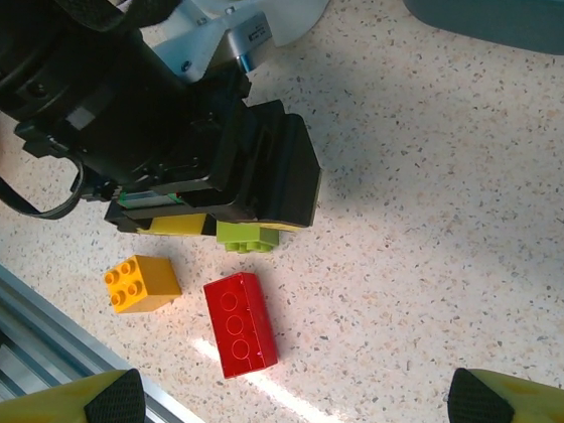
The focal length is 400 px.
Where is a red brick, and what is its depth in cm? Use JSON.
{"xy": [240, 325], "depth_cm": 25.7}
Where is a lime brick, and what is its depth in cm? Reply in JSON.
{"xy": [247, 237], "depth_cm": 25.3}
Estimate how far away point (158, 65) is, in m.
0.16
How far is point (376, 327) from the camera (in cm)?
24.7
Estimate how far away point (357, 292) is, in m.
0.25
